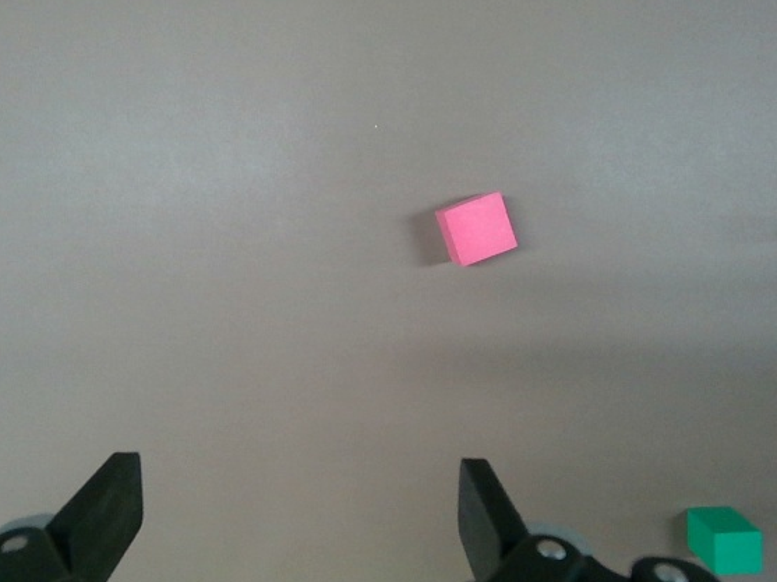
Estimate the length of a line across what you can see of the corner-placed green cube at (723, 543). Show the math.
Real size ≈ 7.3 cm
Opposite edges: (723, 507), (723, 575)
Apparent size = 575 - 507 = 68 px
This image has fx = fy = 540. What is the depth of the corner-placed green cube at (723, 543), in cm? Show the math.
Distance = focal length · real size / apparent size = 540 · 7.3 / 68 = 58.0 cm
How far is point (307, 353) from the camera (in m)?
0.629
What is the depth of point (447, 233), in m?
0.564
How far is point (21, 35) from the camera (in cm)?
59.3
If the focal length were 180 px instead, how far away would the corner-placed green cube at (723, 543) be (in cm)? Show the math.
Distance = focal length · real size / apparent size = 180 · 7.3 / 68 = 19.3 cm
